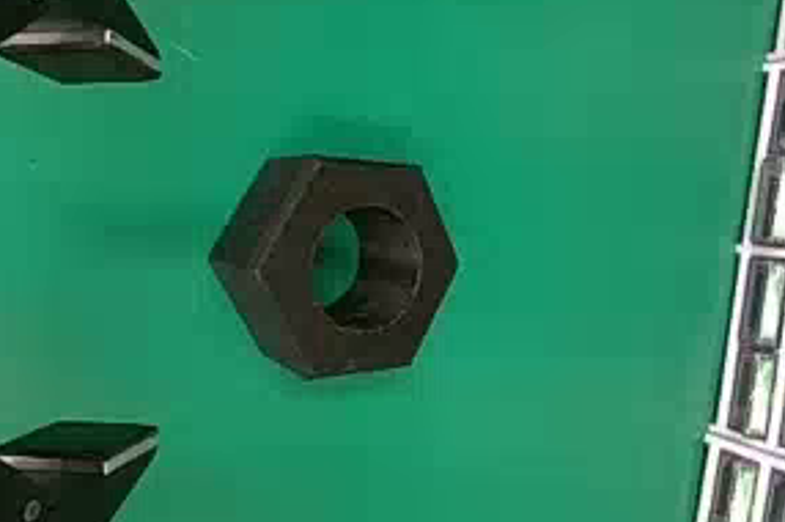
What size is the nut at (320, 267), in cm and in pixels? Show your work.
Real size: about 9.9 cm
Opposite edges: (212, 258), (450, 278)
Apparent size = sqrt((450 - 212)^2 + (278 - 258)^2) = 239 px
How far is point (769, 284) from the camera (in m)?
0.495
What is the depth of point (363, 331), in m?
0.240
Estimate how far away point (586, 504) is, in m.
0.423
